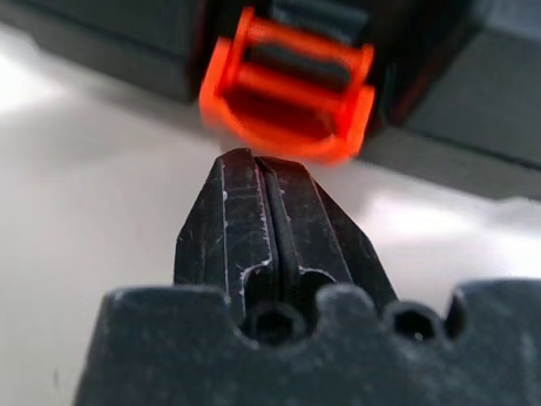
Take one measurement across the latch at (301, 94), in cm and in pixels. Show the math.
Real size ≈ 2.8 cm
Opposite edges: (207, 65), (369, 115)
Size in the image = √((369 - 207)² + (115 - 65)²) = 170 px
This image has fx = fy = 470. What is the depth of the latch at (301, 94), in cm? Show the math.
Distance from the camera = focal length × real size / size in the image = 470 × 2.8 / 170 = 7.7 cm
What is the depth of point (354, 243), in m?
0.067
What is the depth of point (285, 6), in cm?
7.2
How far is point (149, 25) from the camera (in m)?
0.076
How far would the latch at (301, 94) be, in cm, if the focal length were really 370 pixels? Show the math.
Distance from the camera = focal length × real size / size in the image = 370 × 2.8 / 170 = 6.1 cm
